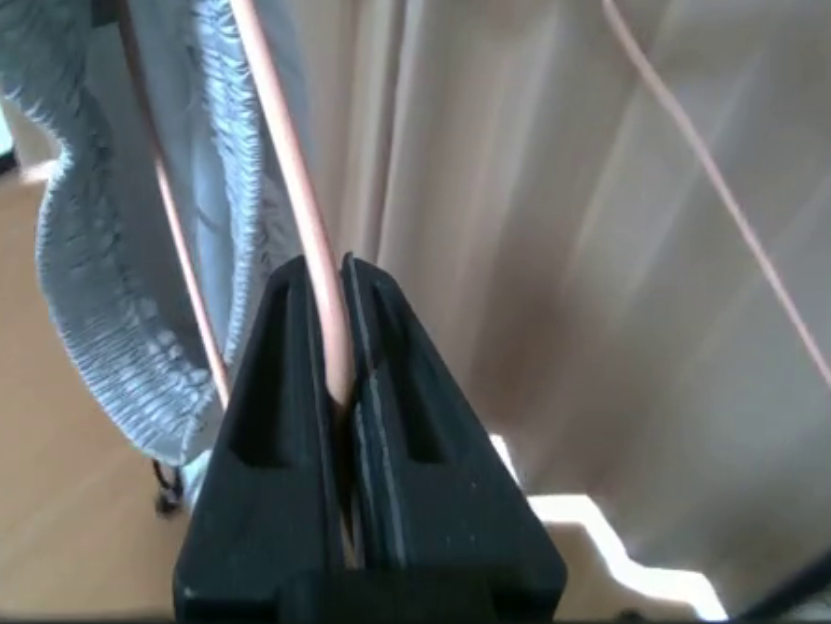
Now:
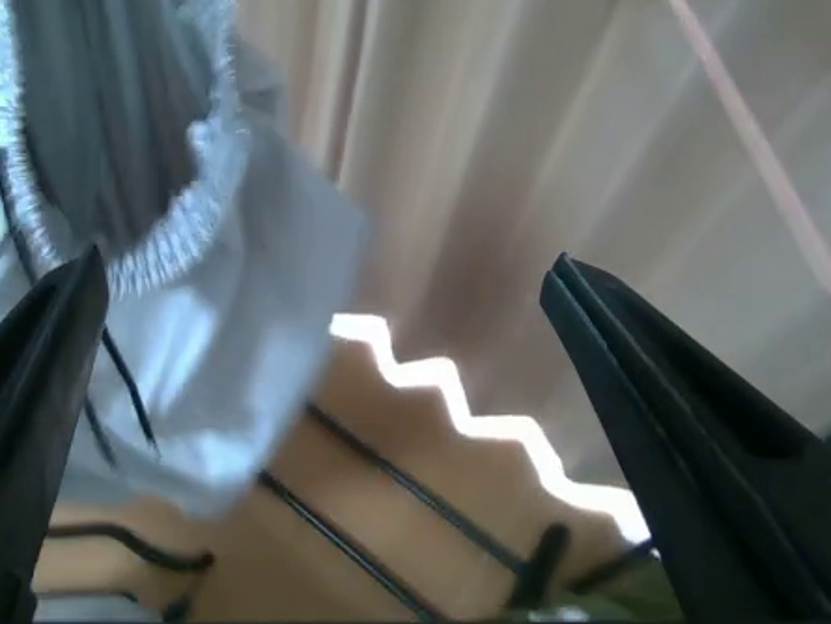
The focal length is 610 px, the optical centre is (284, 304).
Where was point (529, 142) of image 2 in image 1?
[557, 229]
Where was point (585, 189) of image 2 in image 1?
[617, 270]
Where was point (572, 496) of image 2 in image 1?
[644, 584]
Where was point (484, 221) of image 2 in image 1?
[522, 303]
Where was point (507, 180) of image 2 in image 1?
[540, 264]
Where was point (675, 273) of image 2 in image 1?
[717, 348]
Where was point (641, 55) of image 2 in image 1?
[655, 147]
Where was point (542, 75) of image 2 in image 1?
[563, 169]
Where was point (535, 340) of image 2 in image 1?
[584, 418]
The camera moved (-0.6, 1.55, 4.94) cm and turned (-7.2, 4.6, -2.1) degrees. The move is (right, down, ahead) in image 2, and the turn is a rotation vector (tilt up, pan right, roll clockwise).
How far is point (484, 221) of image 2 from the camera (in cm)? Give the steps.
Match in image 1: (522, 303)
Lens distortion: small
Without the rotation = (522, 303) rotated by (7.2, -4.6, 2.1) degrees = (470, 235)
Disparity in x = 470 - 484 = -14 px
Pixels from centre = 470 - 284 = 186 px
Depth = (focal length · move right - pixels from centre · move ahead) / disparity = (610 · (-0.6) - 186 · 4.94) / (-14) = (-366 - 918.84) / (-14) = -1284.84 / (-14) = 91.8 cm
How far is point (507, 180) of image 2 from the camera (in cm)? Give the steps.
Match in image 1: (540, 264)
Lens distortion: small
Without the rotation = (540, 264) rotated by (7.2, -4.6, 2.1) degrees = (490, 197)
Disparity in x = 490 - 507 = -17 px
Pixels from centre = 490 - 284 = 206 px
Depth = (focal length · move right - pixels from centre · move ahead) / disparity = (610 · (-0.6) - 206 · 4.94) / (-17) = (-366 - 1017.64) / (-17) = -1383.64 / (-17) = 81.4 cm
